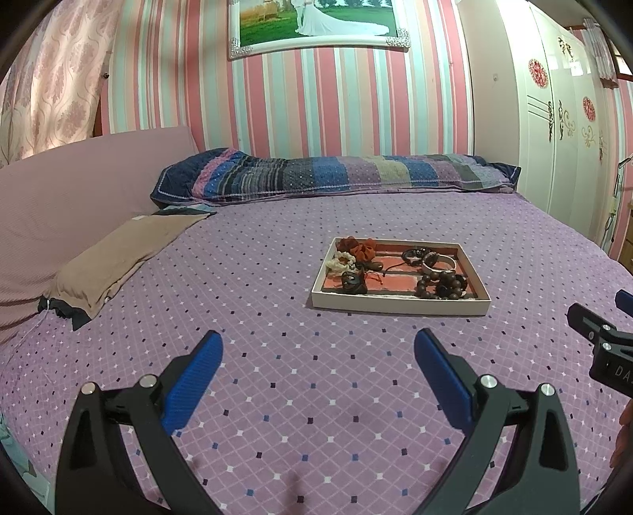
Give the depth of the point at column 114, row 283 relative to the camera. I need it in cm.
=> approx. 52 centimeters
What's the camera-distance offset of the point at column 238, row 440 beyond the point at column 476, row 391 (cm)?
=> approx. 15 centimeters
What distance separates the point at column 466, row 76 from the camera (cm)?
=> approx. 127 centimeters
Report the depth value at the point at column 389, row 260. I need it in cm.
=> approx. 57 centimeters
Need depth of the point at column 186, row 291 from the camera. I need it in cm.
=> approx. 51 centimeters
